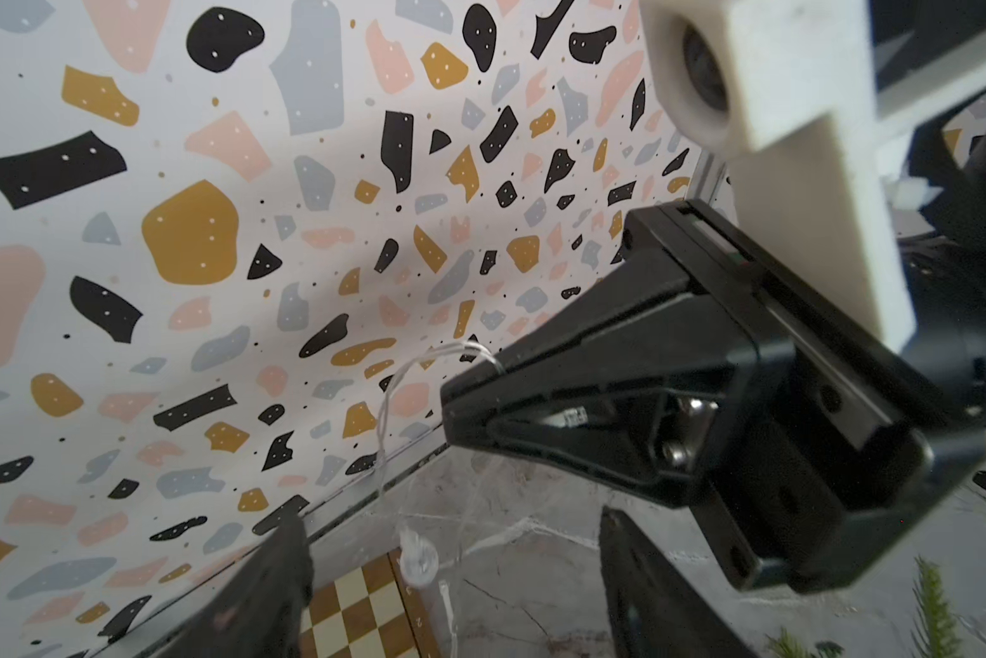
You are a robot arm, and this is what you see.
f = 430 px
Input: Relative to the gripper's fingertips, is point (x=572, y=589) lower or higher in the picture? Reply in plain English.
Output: In the picture, point (x=572, y=589) appears lower than the gripper's fingertips.
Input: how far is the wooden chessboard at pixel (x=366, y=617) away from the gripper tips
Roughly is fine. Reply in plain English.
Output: The straight-line distance between the gripper tips and the wooden chessboard at pixel (x=366, y=617) is 36 centimeters.
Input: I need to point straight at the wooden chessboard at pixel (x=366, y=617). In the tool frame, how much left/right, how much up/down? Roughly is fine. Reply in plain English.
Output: To line the gripper up with the wooden chessboard at pixel (x=366, y=617) in its own frame, it should move 8 centimeters to the left and 31 centimeters down.
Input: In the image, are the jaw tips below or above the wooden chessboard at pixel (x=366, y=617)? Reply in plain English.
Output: The jaw tips appear above the wooden chessboard at pixel (x=366, y=617) in the image.
